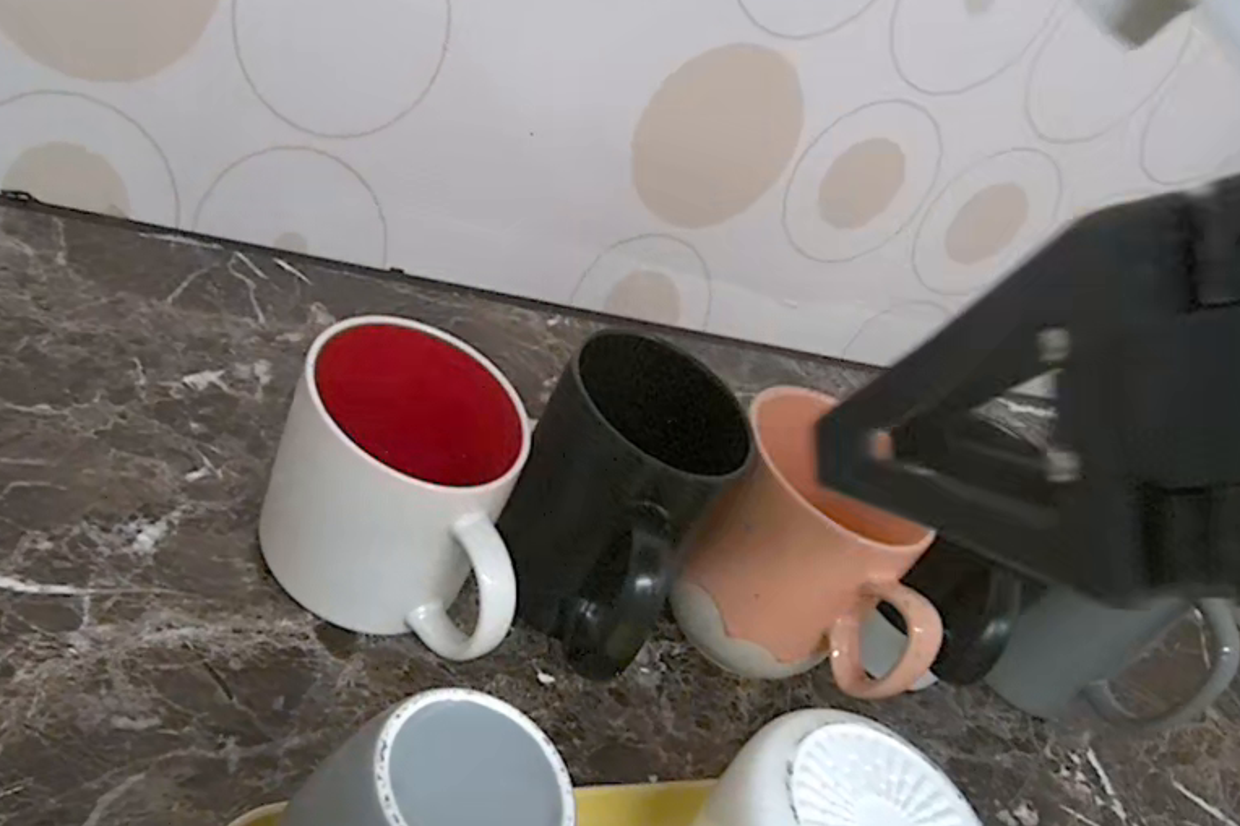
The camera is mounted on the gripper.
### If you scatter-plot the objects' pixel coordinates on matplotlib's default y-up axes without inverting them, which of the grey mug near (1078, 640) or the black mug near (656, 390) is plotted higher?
the grey mug

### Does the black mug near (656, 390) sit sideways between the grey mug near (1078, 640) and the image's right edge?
no

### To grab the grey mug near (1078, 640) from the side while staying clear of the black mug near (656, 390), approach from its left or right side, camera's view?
right

